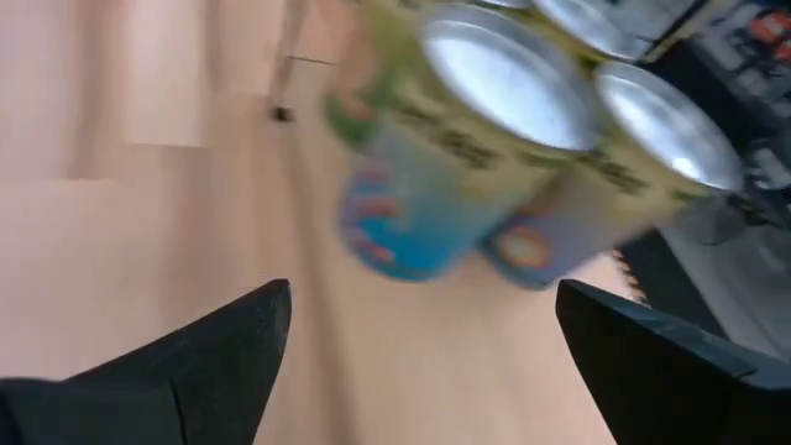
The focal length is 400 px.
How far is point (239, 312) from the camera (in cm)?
8.3
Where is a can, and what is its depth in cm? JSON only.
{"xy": [487, 125], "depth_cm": 12.4}
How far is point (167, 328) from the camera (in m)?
0.184
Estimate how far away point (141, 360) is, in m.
0.063
